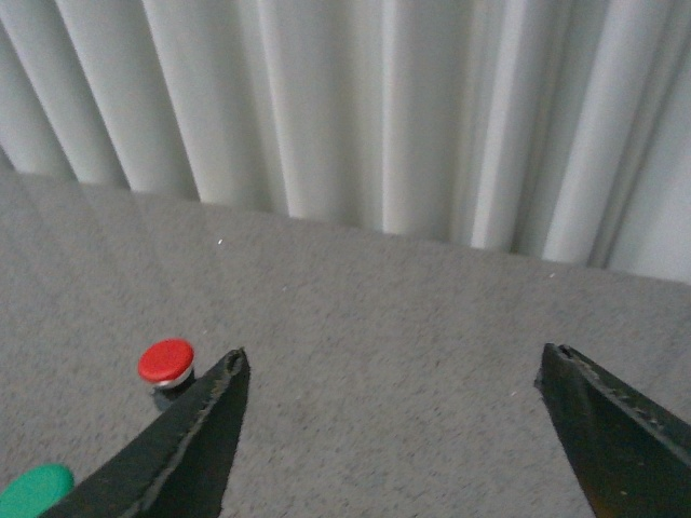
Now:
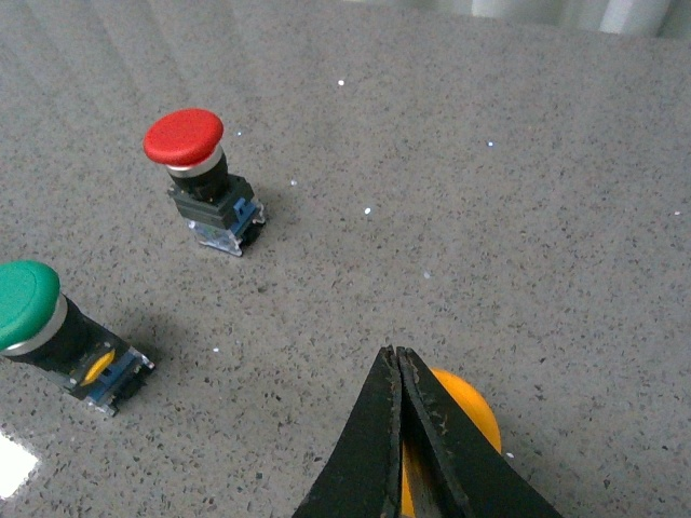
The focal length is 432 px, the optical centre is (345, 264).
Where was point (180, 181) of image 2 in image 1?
[161, 391]
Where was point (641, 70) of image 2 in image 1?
[496, 280]
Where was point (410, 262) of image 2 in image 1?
[327, 440]
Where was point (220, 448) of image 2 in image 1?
out of view
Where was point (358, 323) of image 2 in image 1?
[286, 492]
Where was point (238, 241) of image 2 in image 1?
hidden
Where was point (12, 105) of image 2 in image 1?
[21, 305]
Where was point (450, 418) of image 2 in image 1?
on the gripper
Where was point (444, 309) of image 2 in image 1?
[348, 477]
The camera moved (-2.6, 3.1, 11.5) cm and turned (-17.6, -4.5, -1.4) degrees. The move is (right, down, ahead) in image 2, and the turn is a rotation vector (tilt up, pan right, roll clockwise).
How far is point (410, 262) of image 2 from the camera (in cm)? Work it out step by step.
Same point in image 1: (327, 440)
Lens distortion: small
Without the rotation = (327, 440) rotated by (17.6, 4.5, 1.4) degrees = (359, 298)
Shift in x = 359 − 410 = -51 px
Pixels from centre = 359 − 345 = 14 px
Depth = (focal length × move right − pixels from centre × move ahead) / shift = (432 × (-2.6) − 14 × 11.5) / (-51) = (-1123.2 − 161) / (-51) = -1284.2 / (-51) = 25.2 cm
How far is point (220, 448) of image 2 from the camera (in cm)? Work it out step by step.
Same point in image 1: out of view, so can't triangulate
Depth by eye ≈ 19.4 cm
